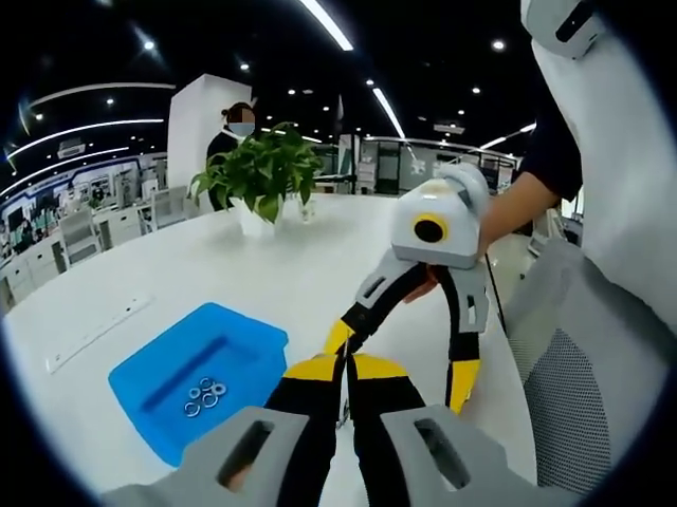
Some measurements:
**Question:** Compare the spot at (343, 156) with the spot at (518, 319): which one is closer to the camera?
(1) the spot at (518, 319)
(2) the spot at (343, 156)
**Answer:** (1)

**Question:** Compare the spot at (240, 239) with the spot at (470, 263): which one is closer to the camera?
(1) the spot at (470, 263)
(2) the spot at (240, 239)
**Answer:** (1)

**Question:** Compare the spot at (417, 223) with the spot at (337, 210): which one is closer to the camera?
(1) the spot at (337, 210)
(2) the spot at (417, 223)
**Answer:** (2)

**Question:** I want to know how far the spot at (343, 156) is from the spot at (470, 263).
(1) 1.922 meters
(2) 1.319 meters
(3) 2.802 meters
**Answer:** (1)

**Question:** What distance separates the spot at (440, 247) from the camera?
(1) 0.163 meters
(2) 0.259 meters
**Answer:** (1)

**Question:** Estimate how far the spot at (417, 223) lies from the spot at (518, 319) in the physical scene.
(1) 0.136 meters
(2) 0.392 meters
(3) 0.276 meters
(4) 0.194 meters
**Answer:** (3)

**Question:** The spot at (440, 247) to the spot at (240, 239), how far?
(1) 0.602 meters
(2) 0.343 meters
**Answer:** (1)

